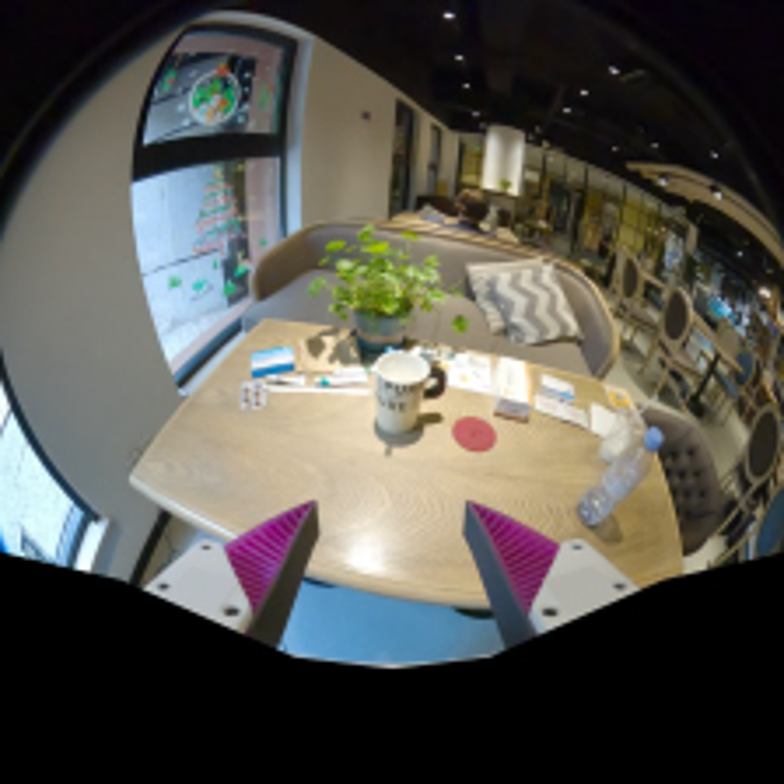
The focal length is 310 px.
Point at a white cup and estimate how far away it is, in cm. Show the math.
Position in the image: (397, 369)
Opposite edges: (411, 355), (411, 428)
Apparent span = 428 - 355 = 73 px
True span ≈ 13.4 cm
Depth = focal length · true span / apparent span = 310 · 13.4 / 73 = 56.9 cm
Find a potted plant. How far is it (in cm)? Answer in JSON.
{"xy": [379, 285], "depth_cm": 64.8}
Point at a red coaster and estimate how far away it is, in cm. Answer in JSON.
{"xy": [470, 435], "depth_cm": 58.3}
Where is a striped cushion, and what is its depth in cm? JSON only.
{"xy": [533, 306], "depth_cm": 128.6}
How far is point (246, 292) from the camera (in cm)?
157.2
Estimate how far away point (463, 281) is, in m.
1.560
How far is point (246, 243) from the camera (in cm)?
144.3
